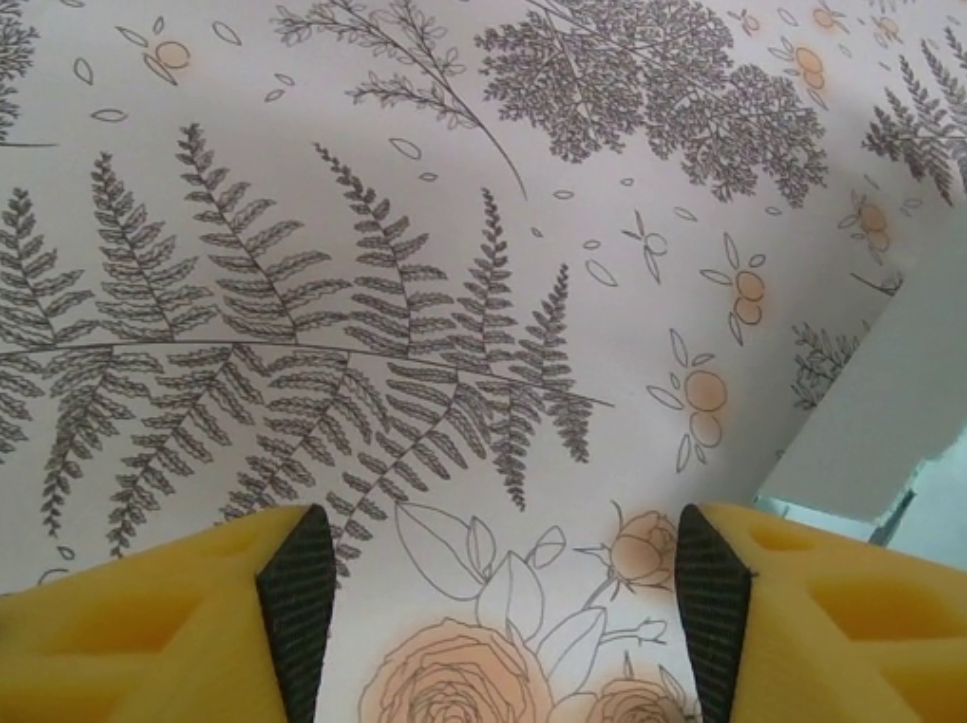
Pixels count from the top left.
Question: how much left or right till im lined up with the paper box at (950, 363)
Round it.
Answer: right by 9 centimetres

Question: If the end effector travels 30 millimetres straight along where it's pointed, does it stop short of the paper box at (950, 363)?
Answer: yes

